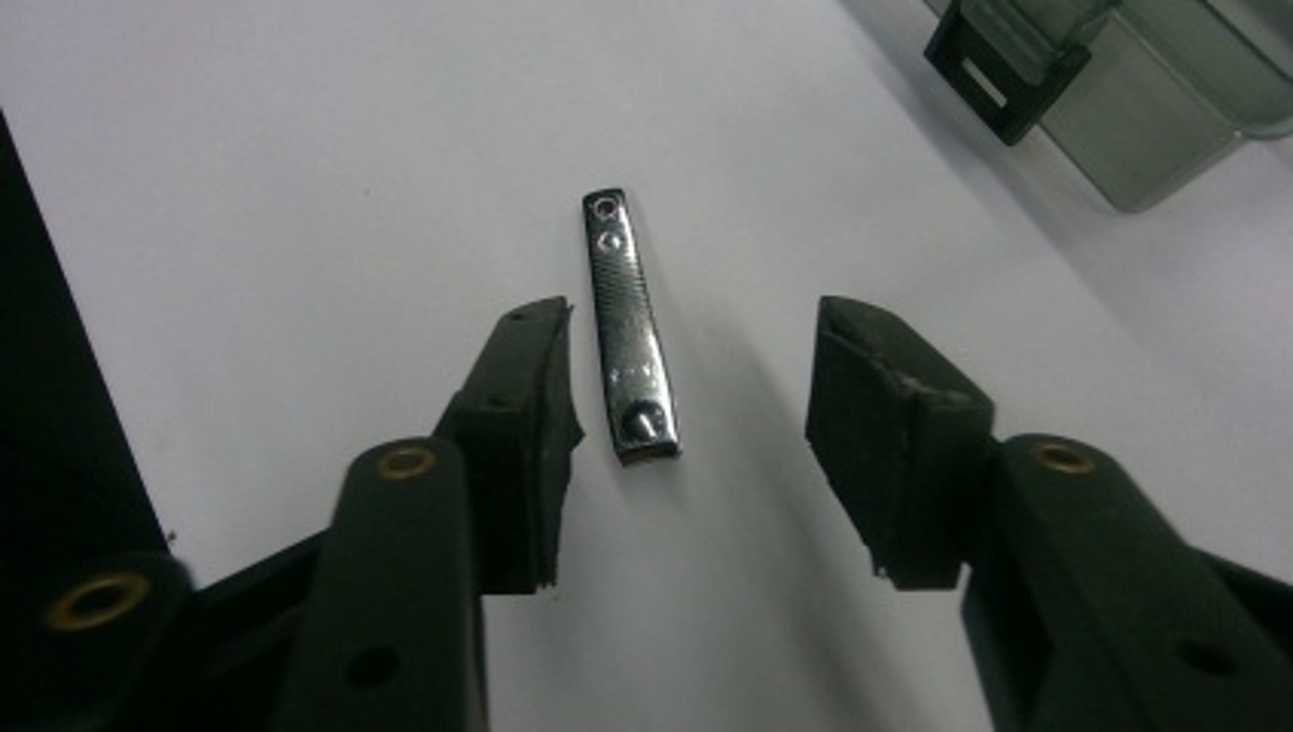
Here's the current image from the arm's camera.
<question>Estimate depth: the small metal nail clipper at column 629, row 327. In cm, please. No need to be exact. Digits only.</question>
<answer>13</answer>
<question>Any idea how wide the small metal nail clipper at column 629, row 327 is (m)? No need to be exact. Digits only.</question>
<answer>0.01</answer>
